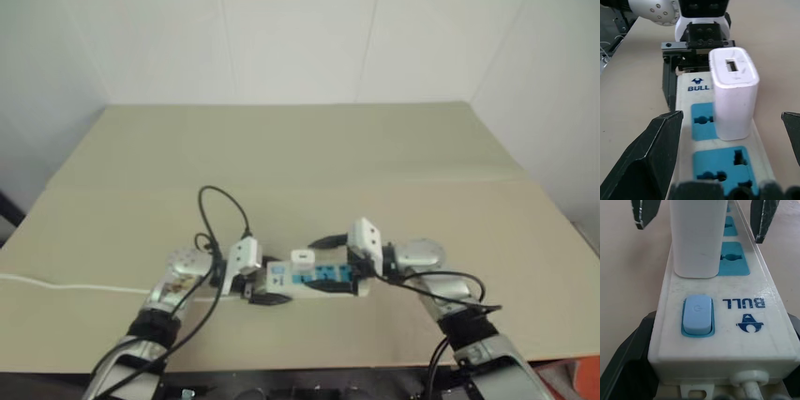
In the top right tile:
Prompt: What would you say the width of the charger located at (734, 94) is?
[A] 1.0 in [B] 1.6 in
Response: [A]

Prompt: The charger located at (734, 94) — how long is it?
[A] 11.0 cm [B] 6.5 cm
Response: [B]

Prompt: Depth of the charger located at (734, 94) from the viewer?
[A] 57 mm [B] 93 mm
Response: [B]

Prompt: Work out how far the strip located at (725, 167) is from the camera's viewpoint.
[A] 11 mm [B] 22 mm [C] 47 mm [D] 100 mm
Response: [D]

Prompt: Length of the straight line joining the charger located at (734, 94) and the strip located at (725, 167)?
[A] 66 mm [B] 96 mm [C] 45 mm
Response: [C]

